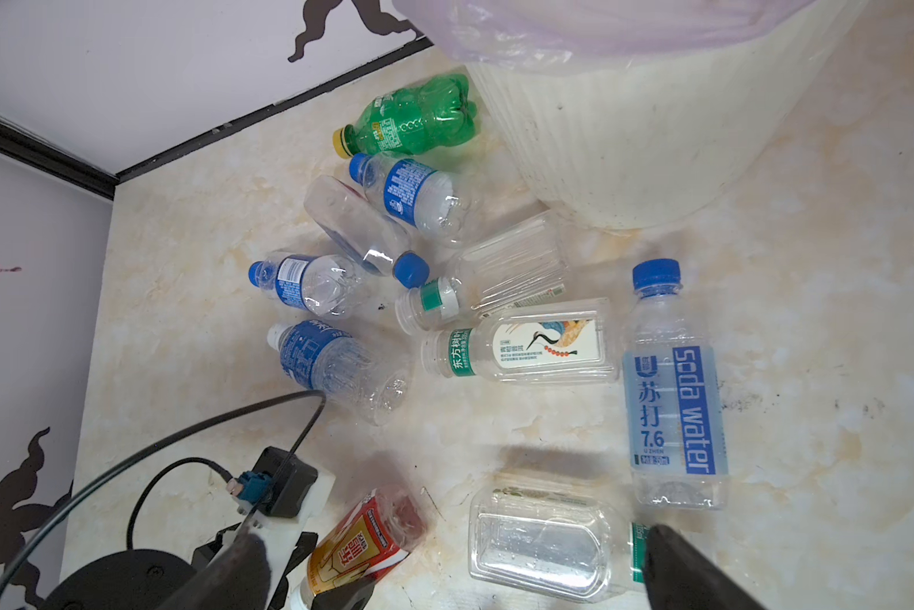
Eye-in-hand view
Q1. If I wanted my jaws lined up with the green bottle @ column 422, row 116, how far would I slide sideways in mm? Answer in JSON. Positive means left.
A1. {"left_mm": 26}

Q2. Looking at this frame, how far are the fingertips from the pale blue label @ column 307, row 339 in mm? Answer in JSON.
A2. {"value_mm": 316}

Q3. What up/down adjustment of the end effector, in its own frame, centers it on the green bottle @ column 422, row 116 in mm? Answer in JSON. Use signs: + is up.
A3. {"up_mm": 90}

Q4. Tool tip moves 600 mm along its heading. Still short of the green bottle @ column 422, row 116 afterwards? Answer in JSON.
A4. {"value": false}

